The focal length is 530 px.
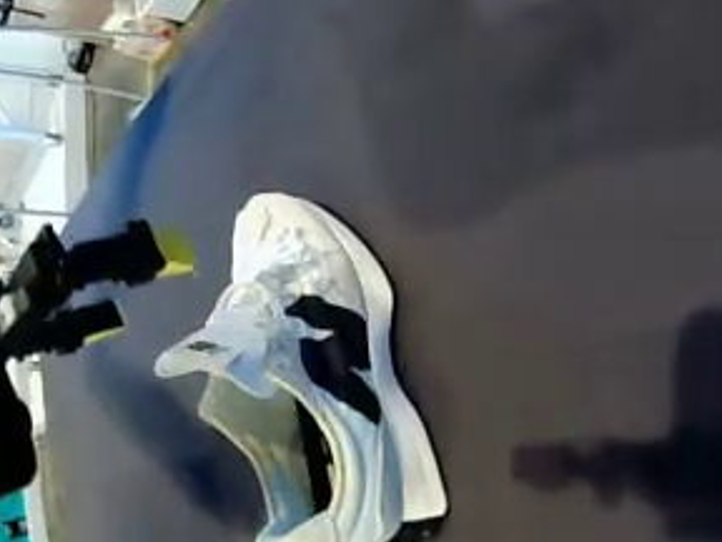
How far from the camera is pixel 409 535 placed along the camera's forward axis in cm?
34.6

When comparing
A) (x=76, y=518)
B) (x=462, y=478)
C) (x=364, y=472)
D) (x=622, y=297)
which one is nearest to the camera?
(x=622, y=297)

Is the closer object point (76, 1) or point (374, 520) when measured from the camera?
point (374, 520)

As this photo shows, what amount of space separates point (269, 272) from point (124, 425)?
467 millimetres

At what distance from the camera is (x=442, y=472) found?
0.338 meters

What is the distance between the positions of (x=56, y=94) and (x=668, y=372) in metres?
3.814

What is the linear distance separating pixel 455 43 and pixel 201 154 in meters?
0.332

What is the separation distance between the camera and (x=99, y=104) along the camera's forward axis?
2981 mm

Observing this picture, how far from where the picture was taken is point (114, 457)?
685mm

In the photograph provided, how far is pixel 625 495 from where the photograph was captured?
25.5 centimetres

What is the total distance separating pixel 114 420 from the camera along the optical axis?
27.29 inches

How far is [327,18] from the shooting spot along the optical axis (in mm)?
459

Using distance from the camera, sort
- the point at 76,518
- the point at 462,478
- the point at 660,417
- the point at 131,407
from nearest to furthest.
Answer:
the point at 660,417, the point at 462,478, the point at 131,407, the point at 76,518

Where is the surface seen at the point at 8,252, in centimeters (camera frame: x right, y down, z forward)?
(-281.2, -26.3, 363.9)

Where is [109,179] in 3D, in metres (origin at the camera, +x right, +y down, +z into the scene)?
(-0.391, -0.160, 0.775)

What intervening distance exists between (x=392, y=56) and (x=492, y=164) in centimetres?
13.1

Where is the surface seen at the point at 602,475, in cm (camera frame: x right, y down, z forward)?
(14.5, 10.6, 26.7)

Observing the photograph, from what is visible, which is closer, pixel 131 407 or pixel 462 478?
pixel 462 478

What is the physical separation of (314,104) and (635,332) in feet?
1.058

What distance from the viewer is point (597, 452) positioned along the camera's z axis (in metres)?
0.272

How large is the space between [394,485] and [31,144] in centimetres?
401.1

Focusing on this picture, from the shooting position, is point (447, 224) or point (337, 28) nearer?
point (447, 224)

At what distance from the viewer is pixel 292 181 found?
47.2cm
